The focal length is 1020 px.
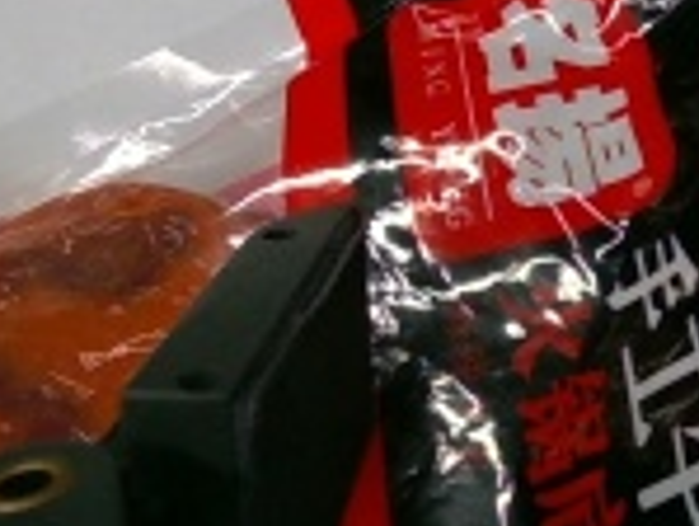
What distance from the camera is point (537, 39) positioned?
12.2 centimetres

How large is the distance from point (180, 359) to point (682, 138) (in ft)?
0.193

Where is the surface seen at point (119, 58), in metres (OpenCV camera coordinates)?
(-0.039, -0.036, 0.191)

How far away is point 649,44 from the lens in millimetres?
112

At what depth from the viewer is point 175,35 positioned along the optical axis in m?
0.187

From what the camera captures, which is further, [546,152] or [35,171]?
[35,171]

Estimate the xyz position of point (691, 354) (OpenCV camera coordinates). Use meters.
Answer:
(0.032, 0.009, 0.093)

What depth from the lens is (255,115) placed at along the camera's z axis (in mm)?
139

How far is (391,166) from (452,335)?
24 mm

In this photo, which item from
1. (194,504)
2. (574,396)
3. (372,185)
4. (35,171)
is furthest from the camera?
(35,171)

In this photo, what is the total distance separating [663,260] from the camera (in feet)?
0.327

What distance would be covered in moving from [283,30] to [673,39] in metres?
0.059

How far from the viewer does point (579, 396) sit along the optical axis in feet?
0.323

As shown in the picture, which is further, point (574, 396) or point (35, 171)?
point (35, 171)

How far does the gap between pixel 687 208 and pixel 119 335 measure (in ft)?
0.217

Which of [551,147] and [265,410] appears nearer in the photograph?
[265,410]

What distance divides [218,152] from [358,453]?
0.161 ft

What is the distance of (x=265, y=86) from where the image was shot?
0.465ft

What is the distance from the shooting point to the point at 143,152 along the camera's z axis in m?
0.144

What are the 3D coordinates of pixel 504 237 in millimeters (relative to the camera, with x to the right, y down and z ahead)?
(17, -3, 112)

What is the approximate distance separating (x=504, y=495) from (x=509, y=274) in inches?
0.94

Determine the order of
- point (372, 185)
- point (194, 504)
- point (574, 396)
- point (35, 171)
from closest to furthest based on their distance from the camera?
point (194, 504)
point (574, 396)
point (372, 185)
point (35, 171)

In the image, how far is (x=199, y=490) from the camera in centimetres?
6.9
